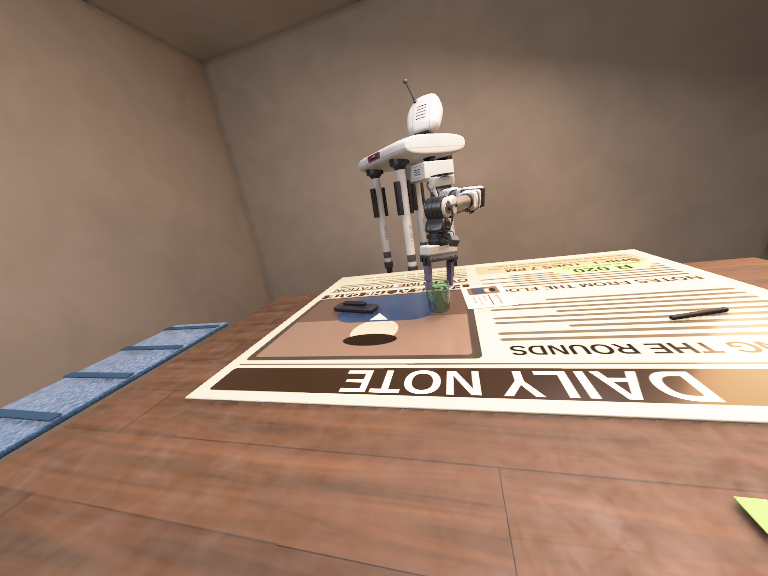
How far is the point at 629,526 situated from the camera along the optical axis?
28.8cm

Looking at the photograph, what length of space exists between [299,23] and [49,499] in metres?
3.265

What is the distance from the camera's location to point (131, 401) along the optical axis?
681 millimetres

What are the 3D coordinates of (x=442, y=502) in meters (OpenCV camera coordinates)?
(0.074, 0.272, 0.340)

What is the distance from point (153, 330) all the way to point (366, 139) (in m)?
2.393

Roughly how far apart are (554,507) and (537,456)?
0.067 metres

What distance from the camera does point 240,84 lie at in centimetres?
263.1

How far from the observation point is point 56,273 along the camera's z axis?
1581 millimetres

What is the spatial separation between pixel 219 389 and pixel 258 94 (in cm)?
301.5

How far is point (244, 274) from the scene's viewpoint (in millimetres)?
2970

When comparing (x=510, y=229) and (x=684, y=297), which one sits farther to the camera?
(x=510, y=229)

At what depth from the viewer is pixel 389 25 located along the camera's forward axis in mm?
2208

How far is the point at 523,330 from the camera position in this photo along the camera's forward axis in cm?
69.2

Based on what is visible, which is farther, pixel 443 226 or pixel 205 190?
pixel 205 190

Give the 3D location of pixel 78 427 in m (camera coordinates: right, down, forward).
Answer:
(-0.696, 0.318, 0.612)

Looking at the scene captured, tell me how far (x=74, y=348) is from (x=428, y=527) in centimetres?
233.4

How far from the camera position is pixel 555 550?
0.917ft

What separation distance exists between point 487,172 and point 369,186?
109.6 centimetres

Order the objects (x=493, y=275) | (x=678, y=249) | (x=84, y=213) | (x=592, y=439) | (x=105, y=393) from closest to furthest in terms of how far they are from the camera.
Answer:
1. (x=592, y=439)
2. (x=105, y=393)
3. (x=493, y=275)
4. (x=84, y=213)
5. (x=678, y=249)

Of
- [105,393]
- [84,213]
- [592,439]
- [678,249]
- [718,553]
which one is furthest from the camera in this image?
[678,249]

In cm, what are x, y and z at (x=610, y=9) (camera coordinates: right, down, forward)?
(159.0, -195.5, 188.8)

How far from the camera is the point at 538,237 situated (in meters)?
2.454

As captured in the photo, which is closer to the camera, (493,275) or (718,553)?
(718,553)
